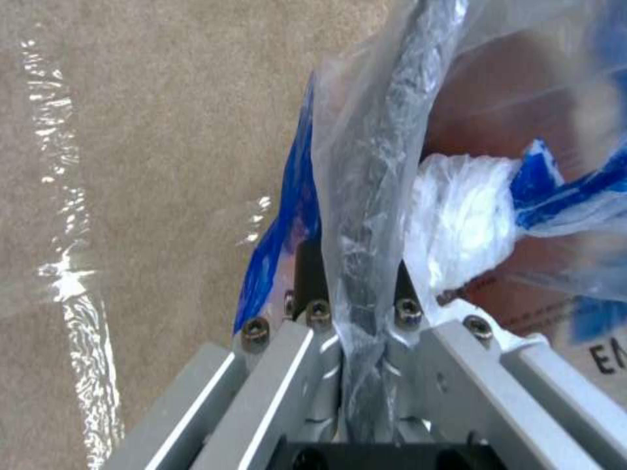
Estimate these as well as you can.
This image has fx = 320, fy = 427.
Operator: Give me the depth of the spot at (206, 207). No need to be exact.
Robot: Approximately 16 in.
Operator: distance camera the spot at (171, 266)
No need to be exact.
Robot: Approximately 16 in.
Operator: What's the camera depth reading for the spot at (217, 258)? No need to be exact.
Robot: Approximately 16 in.
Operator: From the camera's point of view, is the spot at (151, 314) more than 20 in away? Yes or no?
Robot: No.
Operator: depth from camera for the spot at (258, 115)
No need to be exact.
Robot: Approximately 18 in.
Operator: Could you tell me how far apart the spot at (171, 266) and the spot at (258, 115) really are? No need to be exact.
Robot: Approximately 8 in.
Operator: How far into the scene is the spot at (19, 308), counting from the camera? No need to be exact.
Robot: Approximately 14 in.
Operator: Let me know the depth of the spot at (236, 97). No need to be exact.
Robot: Approximately 17 in.
